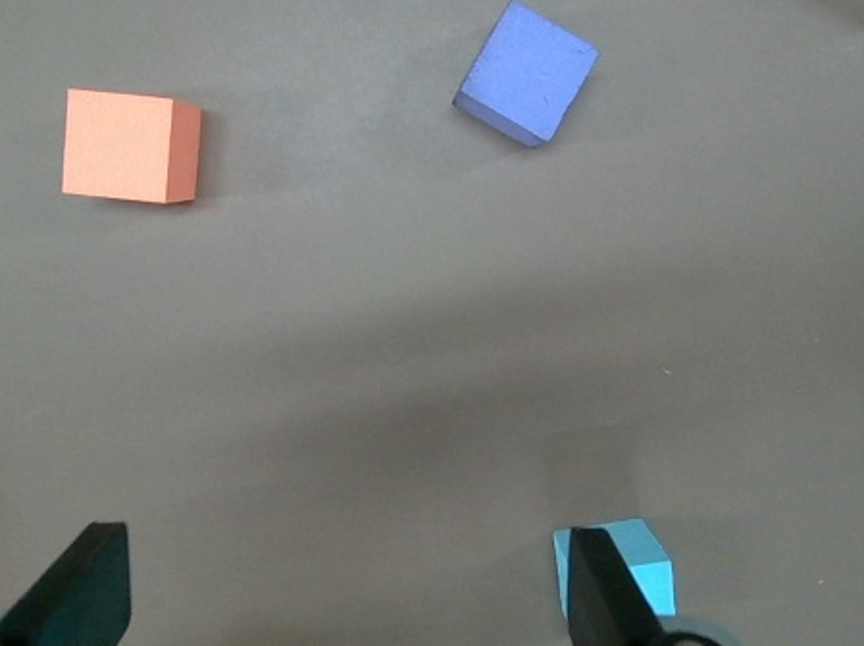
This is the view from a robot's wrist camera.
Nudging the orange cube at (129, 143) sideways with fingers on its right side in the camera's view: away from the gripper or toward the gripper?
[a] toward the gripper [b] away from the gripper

b

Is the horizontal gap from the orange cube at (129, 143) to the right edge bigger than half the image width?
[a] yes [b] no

a

